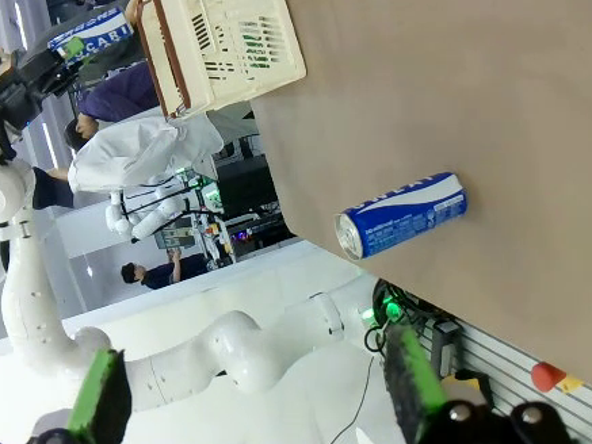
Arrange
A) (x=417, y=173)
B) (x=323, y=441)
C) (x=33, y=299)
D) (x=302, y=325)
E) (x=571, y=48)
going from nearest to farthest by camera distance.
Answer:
(x=571, y=48), (x=417, y=173), (x=33, y=299), (x=302, y=325), (x=323, y=441)

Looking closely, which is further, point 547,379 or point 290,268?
point 290,268

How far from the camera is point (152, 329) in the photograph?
5.278 ft

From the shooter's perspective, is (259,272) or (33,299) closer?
(33,299)

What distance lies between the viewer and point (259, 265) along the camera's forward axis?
6.292 feet

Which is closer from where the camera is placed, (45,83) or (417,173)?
(417,173)

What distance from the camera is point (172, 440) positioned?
1216 mm

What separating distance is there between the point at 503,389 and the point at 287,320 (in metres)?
0.459

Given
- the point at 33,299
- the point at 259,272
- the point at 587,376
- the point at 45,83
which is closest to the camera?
the point at 587,376

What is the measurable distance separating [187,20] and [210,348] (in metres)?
0.621

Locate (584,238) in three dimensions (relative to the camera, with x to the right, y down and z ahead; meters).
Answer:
(0.236, 0.014, 0.349)

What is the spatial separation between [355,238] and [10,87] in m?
0.564

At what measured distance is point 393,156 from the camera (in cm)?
60.8

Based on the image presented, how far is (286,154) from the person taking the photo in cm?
101.2

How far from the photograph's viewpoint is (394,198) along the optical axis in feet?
1.566

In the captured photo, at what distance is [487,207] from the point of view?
1.513 feet

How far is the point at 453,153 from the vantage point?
487 millimetres

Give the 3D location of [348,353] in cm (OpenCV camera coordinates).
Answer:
(15.3, 37.5, 134.7)

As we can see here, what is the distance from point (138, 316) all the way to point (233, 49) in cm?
114.5

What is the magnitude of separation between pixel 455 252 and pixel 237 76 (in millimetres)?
421

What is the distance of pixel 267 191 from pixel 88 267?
2409 mm

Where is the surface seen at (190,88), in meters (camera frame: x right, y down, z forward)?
(-0.157, -0.201, 0.700)

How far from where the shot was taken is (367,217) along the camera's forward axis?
1.515 ft
